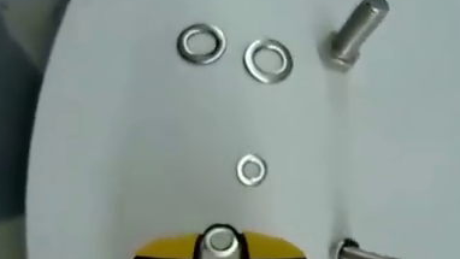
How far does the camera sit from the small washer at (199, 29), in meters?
The camera is 0.182 m from the small washer at (199, 29).

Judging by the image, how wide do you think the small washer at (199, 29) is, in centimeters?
I'd estimate 3.5 cm.

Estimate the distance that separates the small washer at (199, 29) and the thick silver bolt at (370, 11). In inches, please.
Roughly 4.7 in in a straight line.

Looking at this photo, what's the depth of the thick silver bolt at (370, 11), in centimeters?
The thick silver bolt at (370, 11) sits about 11.8 cm away.

